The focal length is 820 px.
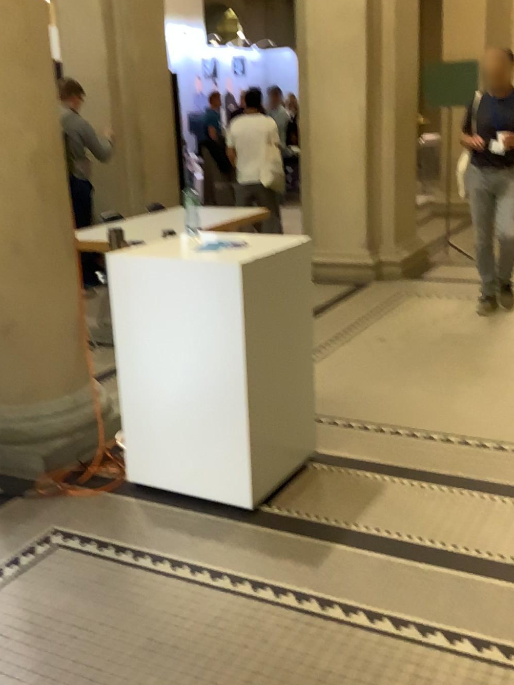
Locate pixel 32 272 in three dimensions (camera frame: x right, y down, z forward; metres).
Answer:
(-0.99, -0.31, 3.59)

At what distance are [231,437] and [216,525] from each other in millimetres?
339

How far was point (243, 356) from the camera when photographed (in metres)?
3.01

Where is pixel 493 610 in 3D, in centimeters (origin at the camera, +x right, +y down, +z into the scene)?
(72, 82, 251)

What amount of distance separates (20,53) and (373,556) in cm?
242

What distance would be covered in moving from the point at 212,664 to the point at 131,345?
4.35 feet

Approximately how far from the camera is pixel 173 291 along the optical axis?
3071mm

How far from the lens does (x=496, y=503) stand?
3.21 metres

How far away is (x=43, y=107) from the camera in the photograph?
3477 millimetres

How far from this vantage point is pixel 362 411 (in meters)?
4.18

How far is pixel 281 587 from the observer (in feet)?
8.81

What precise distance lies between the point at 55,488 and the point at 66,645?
3.67 ft

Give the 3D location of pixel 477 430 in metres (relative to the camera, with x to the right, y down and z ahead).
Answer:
(1.04, 0.41, 3.88)

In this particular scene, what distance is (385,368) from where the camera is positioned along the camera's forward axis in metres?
4.80

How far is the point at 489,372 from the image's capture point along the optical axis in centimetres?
465

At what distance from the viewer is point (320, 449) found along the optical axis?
3.76 metres

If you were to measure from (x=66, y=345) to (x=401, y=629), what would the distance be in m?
2.06
